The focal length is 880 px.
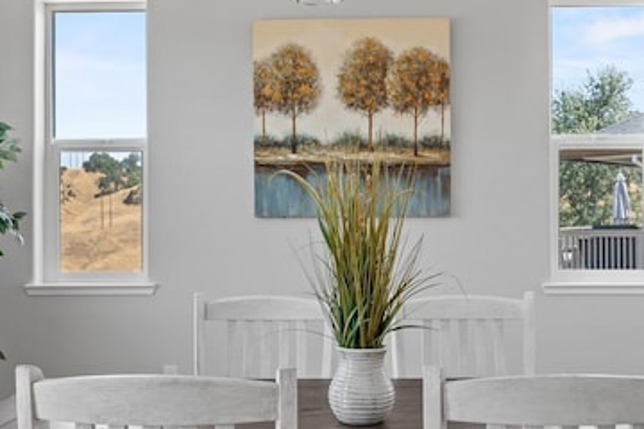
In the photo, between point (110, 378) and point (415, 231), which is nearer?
point (110, 378)

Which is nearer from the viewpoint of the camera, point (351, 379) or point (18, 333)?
point (351, 379)

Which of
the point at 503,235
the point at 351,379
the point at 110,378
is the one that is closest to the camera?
the point at 110,378

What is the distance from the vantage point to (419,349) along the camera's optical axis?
3869 millimetres

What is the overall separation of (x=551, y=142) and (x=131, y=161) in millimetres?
1965

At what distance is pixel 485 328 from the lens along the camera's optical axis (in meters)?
2.67

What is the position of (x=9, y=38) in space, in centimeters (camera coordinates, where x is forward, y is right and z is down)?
(413, -142, -80)

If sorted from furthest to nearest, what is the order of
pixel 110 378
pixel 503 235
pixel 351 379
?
pixel 503 235
pixel 351 379
pixel 110 378

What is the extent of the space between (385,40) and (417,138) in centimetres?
46

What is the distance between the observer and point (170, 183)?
404 centimetres

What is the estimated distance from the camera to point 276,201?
3.99m

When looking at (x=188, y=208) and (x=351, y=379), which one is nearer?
(x=351, y=379)

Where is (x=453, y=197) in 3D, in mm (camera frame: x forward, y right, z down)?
(3959, 592, -76)

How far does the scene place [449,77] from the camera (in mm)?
3959

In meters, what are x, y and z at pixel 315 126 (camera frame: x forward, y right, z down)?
(3.97, -0.03, -0.39)

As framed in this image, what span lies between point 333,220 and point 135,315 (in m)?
2.54

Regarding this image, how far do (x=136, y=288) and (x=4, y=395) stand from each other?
78 centimetres

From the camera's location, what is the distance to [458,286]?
393 cm

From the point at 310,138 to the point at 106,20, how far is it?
1.15 meters

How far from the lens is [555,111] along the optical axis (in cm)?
412

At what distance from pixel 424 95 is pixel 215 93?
37.0 inches

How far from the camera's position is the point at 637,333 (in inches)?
154

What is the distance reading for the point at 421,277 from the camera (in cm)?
410
